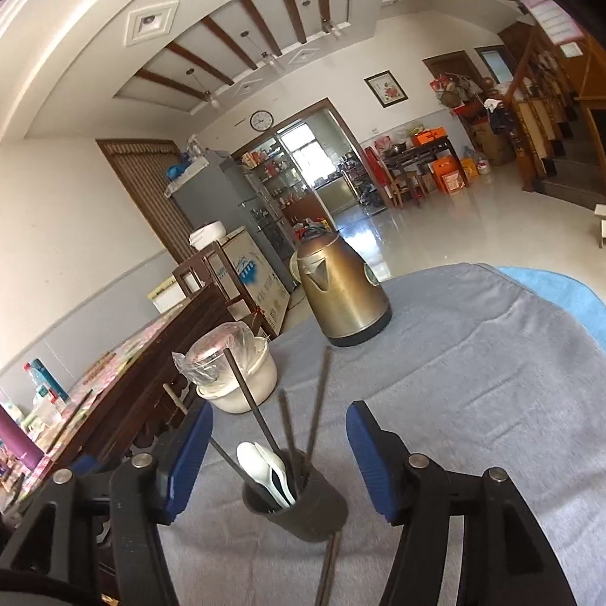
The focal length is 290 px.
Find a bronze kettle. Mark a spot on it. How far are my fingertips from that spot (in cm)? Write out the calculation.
Where the fingertips would meet: at (278, 408), depth ~ 12.9 cm
Bronze kettle: at (350, 304), depth ~ 51.9 cm
Ahead = object depth - fingertip depth = 51.9 - 12.9 = 39.0 cm
Right of the fingertips ~ 13.7 cm
Down from the fingertips ~ -8.3 cm
Distance = sqrt(ahead**2 + right**2 + down**2) = sqrt(39.0**2 + 13.7**2 + (-8.3)**2) = 42.2 cm
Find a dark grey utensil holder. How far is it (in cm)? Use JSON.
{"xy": [319, 512], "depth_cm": 24.0}
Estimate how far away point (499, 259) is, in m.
1.400
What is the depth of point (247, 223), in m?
2.778
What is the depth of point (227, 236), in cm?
221.5
